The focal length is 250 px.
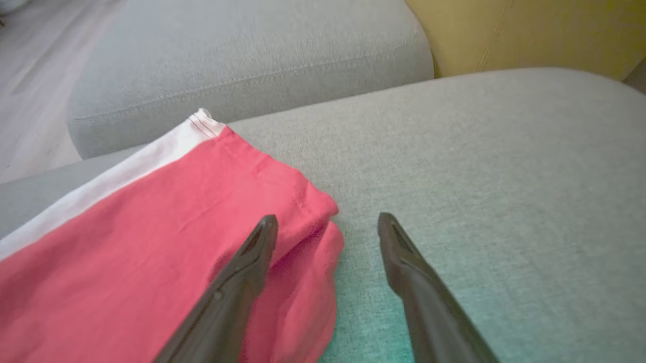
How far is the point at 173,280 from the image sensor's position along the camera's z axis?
0.118m

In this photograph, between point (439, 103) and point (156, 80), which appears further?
point (156, 80)

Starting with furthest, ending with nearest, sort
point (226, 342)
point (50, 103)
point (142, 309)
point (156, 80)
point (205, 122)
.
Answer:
point (50, 103) > point (156, 80) > point (205, 122) > point (142, 309) > point (226, 342)

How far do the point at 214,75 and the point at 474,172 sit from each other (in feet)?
1.037

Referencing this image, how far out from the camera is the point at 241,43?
0.322m

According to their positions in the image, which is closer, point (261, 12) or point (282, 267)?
point (282, 267)

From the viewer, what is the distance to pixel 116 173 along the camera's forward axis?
160 millimetres

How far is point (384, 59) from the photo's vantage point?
32.2 cm

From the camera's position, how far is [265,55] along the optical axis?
1.032ft

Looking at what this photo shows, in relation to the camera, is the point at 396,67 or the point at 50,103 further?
the point at 50,103

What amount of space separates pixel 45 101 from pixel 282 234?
152.7 centimetres

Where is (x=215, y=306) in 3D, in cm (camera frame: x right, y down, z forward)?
(-2.9, 2.8, 6.6)

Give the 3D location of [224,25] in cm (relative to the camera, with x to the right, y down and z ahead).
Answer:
(-13.7, -24.3, 33.8)

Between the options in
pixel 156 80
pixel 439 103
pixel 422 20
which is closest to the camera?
pixel 439 103

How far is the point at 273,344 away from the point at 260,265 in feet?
0.126

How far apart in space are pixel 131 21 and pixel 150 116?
0.207 m

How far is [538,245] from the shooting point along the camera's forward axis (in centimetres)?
12.9

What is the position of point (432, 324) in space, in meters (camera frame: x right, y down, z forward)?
(0.028, 0.031, 0.063)

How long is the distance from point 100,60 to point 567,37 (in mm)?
620

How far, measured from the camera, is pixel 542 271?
0.398 feet

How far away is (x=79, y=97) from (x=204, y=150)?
312mm

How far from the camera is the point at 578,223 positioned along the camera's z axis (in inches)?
5.25

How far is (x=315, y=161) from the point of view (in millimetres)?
177
